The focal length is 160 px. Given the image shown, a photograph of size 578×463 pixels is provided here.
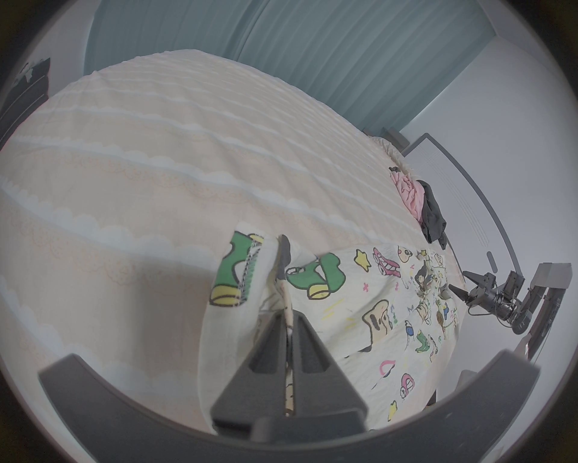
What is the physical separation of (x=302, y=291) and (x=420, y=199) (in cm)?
66.9

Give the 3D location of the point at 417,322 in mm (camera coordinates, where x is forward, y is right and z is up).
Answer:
(155, 175, -123)

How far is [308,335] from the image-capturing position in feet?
0.22

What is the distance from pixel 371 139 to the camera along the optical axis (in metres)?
1.05

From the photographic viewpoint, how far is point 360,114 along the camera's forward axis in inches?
47.12

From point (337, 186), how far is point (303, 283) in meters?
0.20

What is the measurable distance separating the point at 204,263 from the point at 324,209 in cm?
15.1

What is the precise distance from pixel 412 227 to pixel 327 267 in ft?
1.53

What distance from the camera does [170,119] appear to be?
0.458 ft

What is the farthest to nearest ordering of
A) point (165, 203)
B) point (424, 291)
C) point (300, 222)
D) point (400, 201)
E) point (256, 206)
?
point (400, 201) > point (424, 291) > point (300, 222) > point (256, 206) > point (165, 203)

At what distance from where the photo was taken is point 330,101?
108.5cm

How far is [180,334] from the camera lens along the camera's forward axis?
0.07 meters

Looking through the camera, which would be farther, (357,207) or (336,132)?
(336,132)

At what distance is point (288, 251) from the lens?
10.4cm

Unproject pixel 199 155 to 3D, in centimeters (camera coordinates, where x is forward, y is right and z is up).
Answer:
(13.6, -9.0, 7.8)

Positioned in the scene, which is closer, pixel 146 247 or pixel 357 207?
pixel 146 247

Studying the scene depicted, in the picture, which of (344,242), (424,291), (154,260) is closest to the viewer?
(154,260)

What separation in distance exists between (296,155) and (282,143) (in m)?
0.03

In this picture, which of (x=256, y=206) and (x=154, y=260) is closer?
(x=154, y=260)

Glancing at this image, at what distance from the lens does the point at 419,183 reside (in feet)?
1.74

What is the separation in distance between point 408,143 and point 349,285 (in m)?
1.94

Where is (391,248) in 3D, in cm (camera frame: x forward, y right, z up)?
(22.4, 16.6, -2.8)

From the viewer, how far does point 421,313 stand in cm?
16.9
